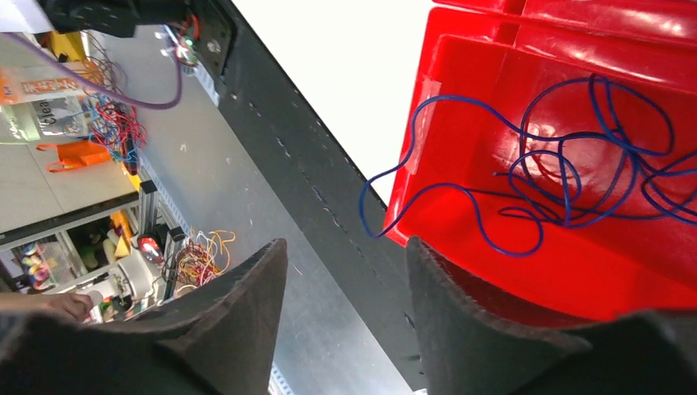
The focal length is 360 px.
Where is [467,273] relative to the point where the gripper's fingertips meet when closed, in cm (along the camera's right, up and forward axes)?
(3.5, -0.3, -5.0)

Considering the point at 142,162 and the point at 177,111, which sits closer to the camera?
the point at 177,111

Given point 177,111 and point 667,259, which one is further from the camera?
point 177,111

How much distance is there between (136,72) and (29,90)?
241 millimetres

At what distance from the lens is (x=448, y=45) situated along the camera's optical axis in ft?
0.481

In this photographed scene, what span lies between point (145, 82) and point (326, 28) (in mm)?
439

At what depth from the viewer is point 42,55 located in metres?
0.374

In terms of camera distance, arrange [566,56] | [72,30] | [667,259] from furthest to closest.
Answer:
[72,30], [667,259], [566,56]

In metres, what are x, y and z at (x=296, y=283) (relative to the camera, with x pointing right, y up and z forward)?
(-0.071, -0.110, 0.474)

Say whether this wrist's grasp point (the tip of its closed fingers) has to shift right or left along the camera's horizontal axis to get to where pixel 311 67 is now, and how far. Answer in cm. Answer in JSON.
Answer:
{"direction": "left", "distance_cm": 3.1}

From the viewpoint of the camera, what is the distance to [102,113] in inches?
27.63

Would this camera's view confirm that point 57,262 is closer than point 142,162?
No

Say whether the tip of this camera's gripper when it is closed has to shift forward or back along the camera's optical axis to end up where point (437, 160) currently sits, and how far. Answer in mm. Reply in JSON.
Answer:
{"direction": "forward", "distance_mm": 41}

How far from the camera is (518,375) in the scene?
5.6 cm

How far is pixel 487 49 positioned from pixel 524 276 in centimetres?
11.5

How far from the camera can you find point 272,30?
0.330 metres

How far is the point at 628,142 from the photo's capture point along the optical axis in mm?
173

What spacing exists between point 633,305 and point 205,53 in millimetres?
451

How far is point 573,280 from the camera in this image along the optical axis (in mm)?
180

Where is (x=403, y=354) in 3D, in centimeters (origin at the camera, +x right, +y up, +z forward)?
(5.7, -16.0, 36.8)

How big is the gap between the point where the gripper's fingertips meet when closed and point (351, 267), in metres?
0.234

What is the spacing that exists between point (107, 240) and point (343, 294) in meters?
2.673

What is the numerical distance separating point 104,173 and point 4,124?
1.984 meters

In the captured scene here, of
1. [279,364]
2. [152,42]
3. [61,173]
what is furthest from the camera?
[61,173]

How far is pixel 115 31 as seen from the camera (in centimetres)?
38.0

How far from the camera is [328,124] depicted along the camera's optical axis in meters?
0.322

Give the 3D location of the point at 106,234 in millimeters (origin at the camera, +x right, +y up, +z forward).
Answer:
(-1708, -235, 2475)
